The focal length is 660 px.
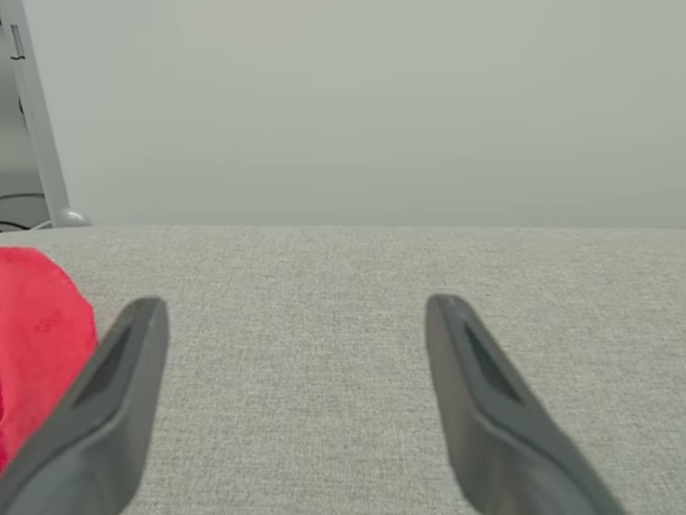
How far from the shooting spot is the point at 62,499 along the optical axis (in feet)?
0.220

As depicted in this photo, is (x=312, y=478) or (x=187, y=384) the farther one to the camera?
(x=187, y=384)

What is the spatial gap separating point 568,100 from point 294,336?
1.388ft

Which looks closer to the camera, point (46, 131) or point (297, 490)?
point (297, 490)

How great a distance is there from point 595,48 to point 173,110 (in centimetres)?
40.7

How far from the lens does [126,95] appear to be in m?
0.664

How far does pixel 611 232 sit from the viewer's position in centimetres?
48.0

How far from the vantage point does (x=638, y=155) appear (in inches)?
26.20

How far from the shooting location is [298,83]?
64.6cm

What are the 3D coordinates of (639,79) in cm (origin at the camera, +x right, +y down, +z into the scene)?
(26.8, -16.2, 62.7)

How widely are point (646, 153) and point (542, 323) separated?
381mm

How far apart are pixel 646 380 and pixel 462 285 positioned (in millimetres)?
111

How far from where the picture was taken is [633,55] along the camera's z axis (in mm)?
616

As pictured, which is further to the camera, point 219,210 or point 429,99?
point 219,210

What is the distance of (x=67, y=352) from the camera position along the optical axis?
0.270 m

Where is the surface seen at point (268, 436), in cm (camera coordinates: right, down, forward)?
(-3.3, 7.9, 28.4)

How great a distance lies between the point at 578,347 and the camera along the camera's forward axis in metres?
0.341

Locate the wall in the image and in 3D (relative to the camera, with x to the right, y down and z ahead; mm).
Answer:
[550, 15], at (181, -214, 603)
